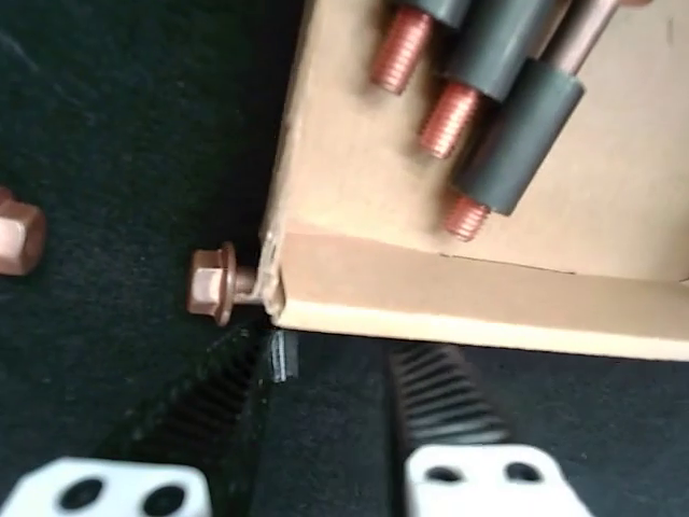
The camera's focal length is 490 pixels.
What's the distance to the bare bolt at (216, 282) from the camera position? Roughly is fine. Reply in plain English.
Depth: 12 cm.
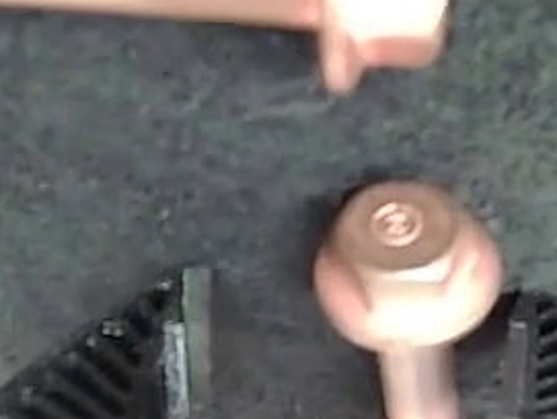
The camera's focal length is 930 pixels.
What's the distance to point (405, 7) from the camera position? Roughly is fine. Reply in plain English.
Depth: 9 cm.
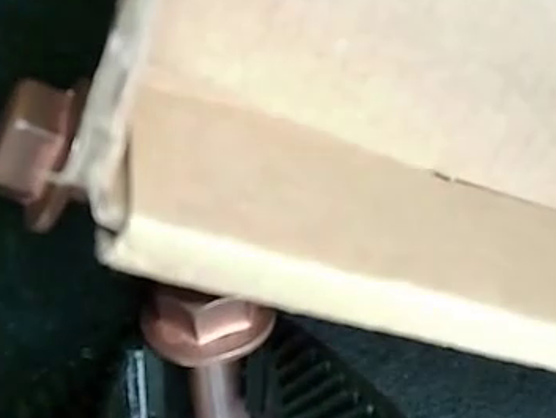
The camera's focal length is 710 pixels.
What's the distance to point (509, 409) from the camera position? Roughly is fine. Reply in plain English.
Depth: 15 cm.
